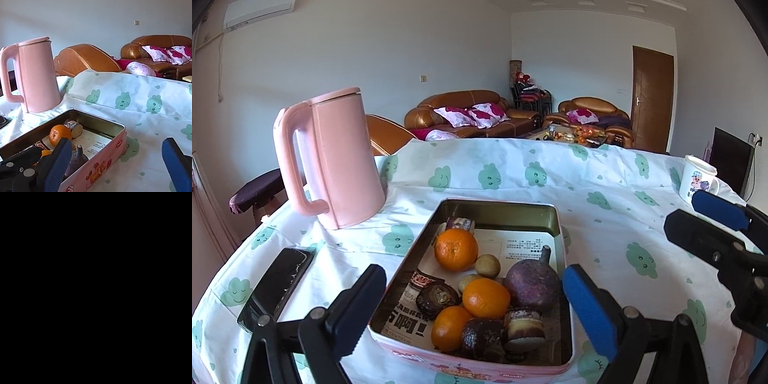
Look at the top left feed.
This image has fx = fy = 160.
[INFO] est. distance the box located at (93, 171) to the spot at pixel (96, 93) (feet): 1
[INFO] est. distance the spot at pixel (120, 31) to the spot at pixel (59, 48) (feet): 4
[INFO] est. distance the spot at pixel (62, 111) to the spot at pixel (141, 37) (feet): 9
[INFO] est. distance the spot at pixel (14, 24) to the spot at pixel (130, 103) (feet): 7
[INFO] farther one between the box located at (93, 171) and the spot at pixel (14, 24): spot at pixel (14, 24)
